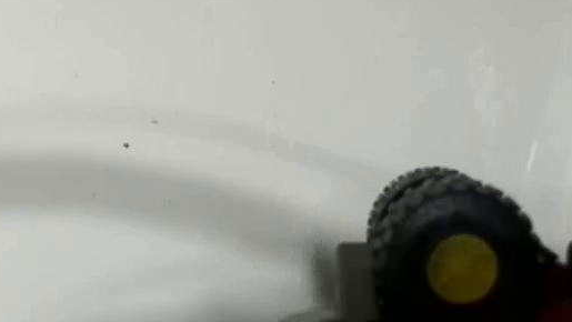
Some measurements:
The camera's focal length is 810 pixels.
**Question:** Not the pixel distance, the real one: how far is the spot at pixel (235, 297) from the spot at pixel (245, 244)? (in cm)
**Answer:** 1.4 centimetres.

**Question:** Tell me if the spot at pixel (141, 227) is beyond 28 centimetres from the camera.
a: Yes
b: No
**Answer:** b

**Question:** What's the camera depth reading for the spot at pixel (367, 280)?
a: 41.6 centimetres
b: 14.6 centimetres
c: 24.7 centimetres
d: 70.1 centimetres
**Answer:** b

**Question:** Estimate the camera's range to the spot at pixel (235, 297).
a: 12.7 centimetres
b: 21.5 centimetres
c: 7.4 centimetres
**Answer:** b

